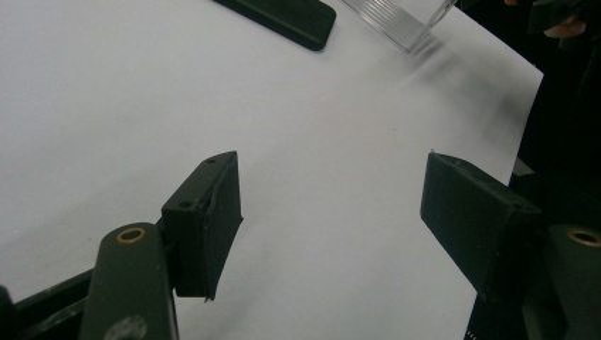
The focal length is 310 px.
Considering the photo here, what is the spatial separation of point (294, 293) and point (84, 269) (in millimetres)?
100

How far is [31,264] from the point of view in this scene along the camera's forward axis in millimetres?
131

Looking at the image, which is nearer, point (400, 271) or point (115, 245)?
point (115, 245)

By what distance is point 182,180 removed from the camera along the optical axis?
0.575ft

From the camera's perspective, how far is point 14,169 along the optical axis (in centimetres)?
14.7

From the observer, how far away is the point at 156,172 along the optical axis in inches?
6.79

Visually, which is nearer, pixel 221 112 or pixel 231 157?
pixel 231 157

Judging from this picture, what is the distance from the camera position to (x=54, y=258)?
0.442 feet

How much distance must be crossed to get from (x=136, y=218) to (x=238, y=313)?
0.230 feet

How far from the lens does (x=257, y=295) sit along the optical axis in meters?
0.158

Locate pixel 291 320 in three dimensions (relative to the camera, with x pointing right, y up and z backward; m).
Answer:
(-0.005, -0.077, -0.157)

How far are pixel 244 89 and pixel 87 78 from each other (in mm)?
99

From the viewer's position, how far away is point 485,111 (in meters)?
0.350

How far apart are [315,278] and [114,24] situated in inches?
8.71

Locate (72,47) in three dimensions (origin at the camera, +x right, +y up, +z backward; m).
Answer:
(-0.145, 0.078, -0.195)

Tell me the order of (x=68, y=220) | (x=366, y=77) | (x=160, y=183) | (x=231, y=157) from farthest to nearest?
(x=366, y=77), (x=160, y=183), (x=68, y=220), (x=231, y=157)

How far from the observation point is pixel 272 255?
17.2 cm

